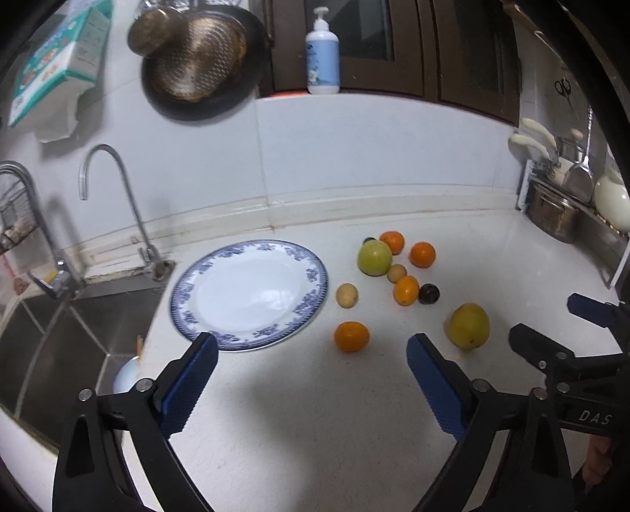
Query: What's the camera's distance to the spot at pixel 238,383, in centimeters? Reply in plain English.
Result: The spot at pixel 238,383 appears at a camera distance of 20.9 centimeters.
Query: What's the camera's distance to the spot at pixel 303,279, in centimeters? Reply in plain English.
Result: The spot at pixel 303,279 appears at a camera distance of 32.4 centimeters.
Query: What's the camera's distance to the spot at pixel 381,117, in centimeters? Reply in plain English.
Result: The spot at pixel 381,117 appears at a camera distance of 37.9 centimeters.
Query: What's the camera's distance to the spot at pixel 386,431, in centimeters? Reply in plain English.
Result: The spot at pixel 386,431 appears at a camera distance of 16.4 centimeters.
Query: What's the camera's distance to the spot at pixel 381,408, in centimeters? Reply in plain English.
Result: The spot at pixel 381,408 appears at a camera distance of 18.3 centimeters.
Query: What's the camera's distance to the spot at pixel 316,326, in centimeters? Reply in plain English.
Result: The spot at pixel 316,326 appears at a camera distance of 26.7 centimeters.
